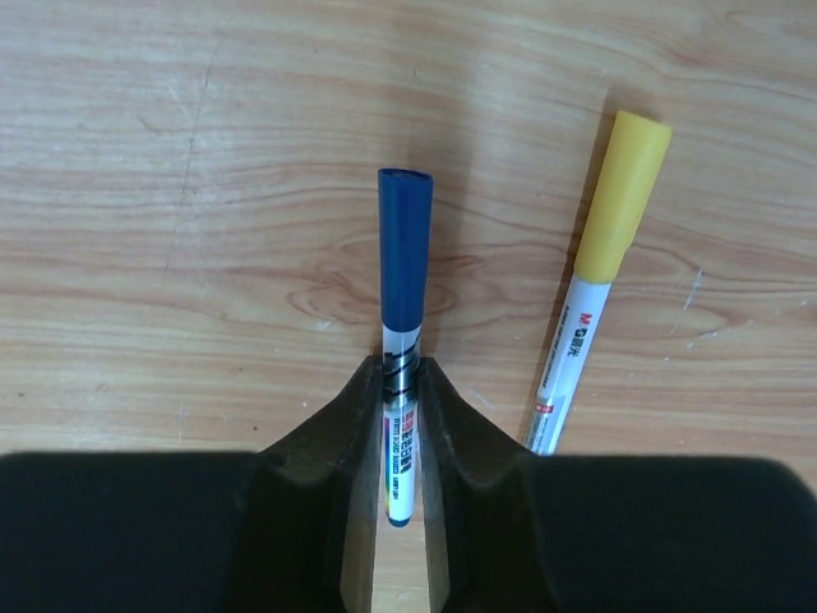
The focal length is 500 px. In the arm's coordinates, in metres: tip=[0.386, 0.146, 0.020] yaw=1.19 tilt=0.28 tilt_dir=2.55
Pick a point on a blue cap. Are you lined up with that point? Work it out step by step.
Blue cap: at (406, 190)
Going straight down, the gripper lands at: (383, 368)
Gap right in the image ≈ 0.006 m
Gap up in the image ≈ 0.061 m
Image right, in the arm's axes = (cos(yaw), sin(yaw)) = (cos(1.19), sin(1.19)) = (0.372, 0.928)
Image up, in the arm's axes = (-sin(yaw), cos(yaw)) = (-0.928, 0.372)
Move = gap right × image right + gap up × image up = 0.006 × (0.372, 0.928) + 0.061 × (-0.928, 0.372) = (-0.054, 0.028) m
Goal = tip + move = (0.386, 0.146) + (-0.054, 0.028) = (0.332, 0.174) m
Length of the move = √((-0.054)² + 0.028²) = 0.061 m
Lined up (within 0.02 m)? 0.061 ≥ 0.02, so no
